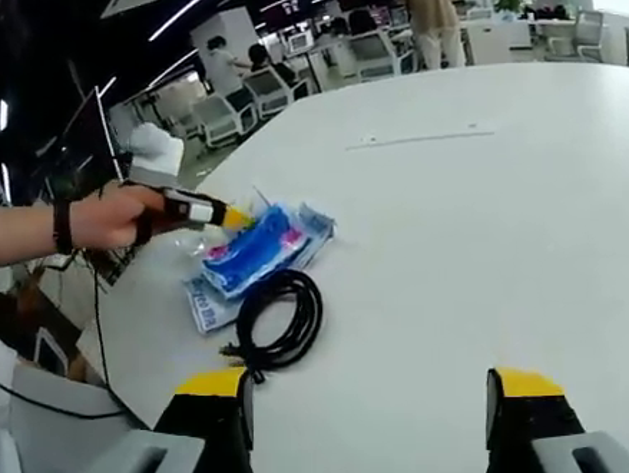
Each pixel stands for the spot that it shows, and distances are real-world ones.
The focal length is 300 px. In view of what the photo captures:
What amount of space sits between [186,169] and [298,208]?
14.102 ft

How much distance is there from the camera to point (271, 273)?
35.5 cm

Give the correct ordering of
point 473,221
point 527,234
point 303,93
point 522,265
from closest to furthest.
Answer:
1. point 522,265
2. point 527,234
3. point 473,221
4. point 303,93

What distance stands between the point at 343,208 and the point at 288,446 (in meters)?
0.311

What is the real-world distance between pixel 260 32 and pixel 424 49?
13.741ft

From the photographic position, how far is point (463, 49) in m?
2.229

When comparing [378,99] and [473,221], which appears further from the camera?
[378,99]

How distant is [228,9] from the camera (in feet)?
14.613

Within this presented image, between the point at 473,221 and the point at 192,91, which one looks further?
the point at 192,91

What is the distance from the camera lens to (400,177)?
42.8 cm

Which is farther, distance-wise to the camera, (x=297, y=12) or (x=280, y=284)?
(x=297, y=12)

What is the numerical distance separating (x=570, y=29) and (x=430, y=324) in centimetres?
349.0

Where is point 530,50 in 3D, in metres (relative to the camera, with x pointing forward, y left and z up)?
(3.145, -3.232, 2.969)

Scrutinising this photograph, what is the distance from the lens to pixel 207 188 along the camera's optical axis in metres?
0.751

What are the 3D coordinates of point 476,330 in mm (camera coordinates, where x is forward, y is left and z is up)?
(210, -128, -77)

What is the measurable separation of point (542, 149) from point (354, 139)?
1.219 ft

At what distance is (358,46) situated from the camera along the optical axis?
2339 mm

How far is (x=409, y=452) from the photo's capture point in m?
0.162

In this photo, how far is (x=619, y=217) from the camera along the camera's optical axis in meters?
0.203

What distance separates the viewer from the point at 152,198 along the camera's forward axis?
32.7 cm

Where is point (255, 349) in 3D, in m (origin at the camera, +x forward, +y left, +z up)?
(0.274, 0.059, -0.107)

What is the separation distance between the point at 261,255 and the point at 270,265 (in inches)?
0.94

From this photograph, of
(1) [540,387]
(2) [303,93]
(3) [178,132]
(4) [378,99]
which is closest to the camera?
(1) [540,387]
